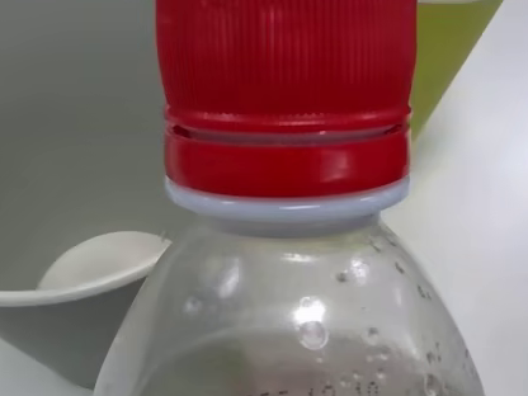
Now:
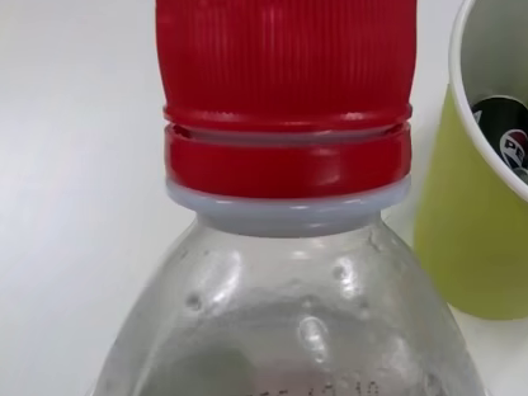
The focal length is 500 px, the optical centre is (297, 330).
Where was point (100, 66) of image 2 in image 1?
out of view
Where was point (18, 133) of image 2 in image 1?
out of view
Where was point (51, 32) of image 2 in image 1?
out of view
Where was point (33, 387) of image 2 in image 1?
out of view
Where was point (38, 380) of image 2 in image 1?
out of view
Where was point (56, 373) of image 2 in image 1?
out of view
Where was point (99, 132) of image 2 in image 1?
out of view
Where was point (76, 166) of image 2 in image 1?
out of view
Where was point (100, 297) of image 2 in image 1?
out of view
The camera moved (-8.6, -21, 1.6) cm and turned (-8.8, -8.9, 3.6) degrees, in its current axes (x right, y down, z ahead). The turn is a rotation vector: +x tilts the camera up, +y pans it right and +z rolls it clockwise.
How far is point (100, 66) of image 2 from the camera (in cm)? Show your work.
In image 1: out of view, so can't triangulate
Estimated depth ~ 49.0 cm
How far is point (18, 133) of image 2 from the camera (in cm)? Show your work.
In image 1: out of view, so can't triangulate
Estimated depth ~ 47.0 cm
